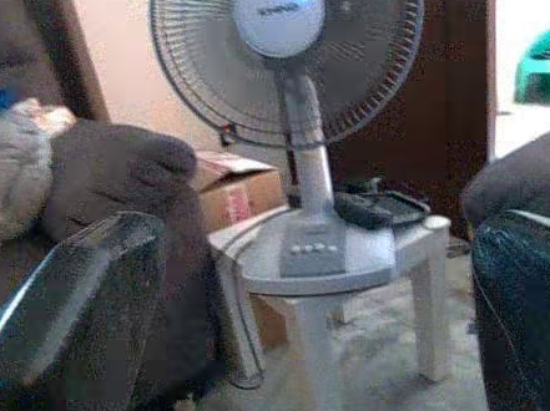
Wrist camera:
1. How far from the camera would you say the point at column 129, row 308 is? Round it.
8 cm from the camera.
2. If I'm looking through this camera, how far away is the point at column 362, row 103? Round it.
Close to 69 cm.
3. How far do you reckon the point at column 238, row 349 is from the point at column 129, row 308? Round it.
Roughly 104 cm in a straight line.
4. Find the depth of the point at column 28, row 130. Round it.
92 cm or so.
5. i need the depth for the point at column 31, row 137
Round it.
Roughly 91 cm.
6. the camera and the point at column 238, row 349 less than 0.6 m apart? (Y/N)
N
